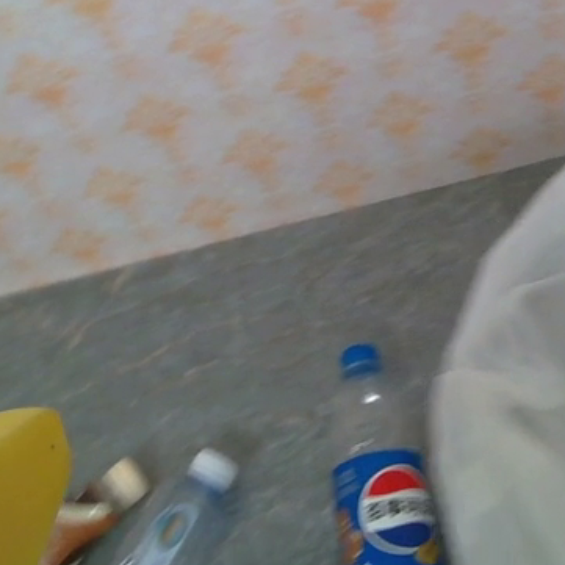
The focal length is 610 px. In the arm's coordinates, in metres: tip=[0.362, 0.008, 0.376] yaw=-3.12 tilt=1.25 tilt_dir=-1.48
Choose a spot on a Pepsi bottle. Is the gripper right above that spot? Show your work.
Pepsi bottle: at (385, 518)
Spot straight below the gripper: below the image
Gap right in the image ~ -0.057 m
Gap up in the image ~ 0.088 m
Image right, in the arm's axes = (cos(yaw), sin(yaw)) = (cos(-3.12), sin(-3.12)) = (-1.000, -0.022)
Image up, in the arm's axes = (-sin(yaw), cos(yaw)) = (0.022, -1.000)
Move = gap right * image right + gap up * image up = -0.057 * (-1.000, -0.022) + 0.088 * (0.022, -1.000) = (0.059, -0.087) m
Target = tip + move = (0.362, 0.008) + (0.059, -0.087) = (0.421, -0.079) m
Length of the move = sqrt(0.059**2 + (-0.087)**2) = 0.105 m
Lined up (within 0.02 m)? 0.105 >= 0.02, so no
